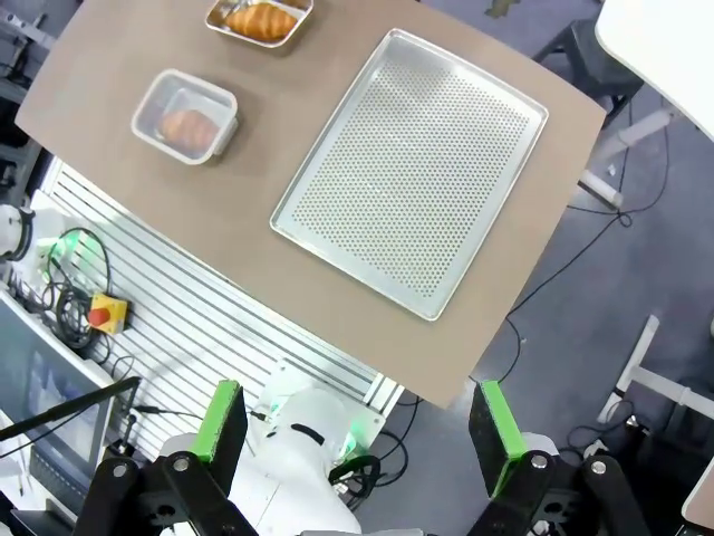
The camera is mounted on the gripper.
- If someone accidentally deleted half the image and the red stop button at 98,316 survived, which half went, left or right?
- right
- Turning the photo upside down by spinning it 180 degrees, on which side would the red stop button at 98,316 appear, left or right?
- right
